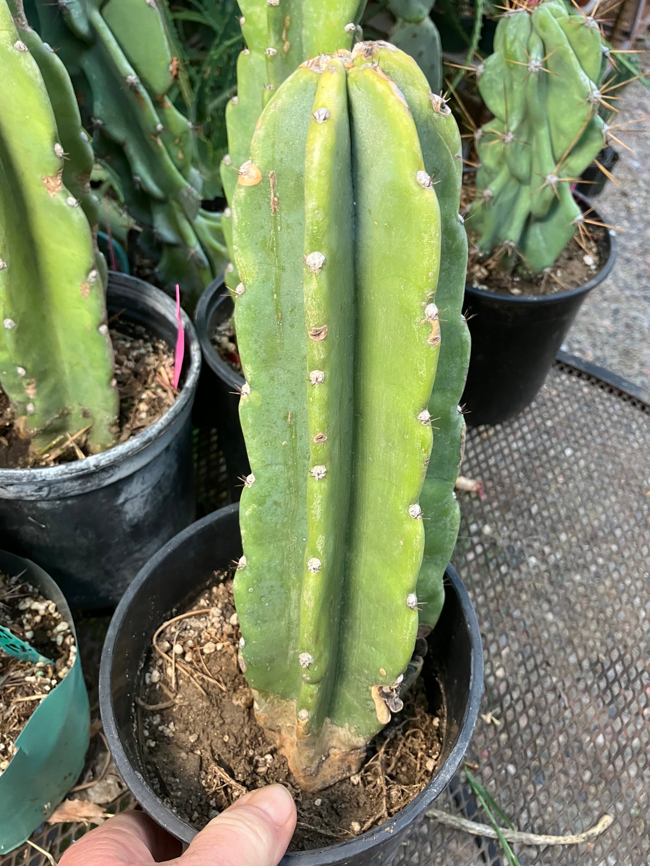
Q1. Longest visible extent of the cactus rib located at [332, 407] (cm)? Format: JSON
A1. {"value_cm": 30.2}

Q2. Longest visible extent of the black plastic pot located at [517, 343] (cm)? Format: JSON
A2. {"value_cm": 19.1}

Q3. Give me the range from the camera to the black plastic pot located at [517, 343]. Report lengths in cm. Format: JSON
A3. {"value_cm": 71.6}

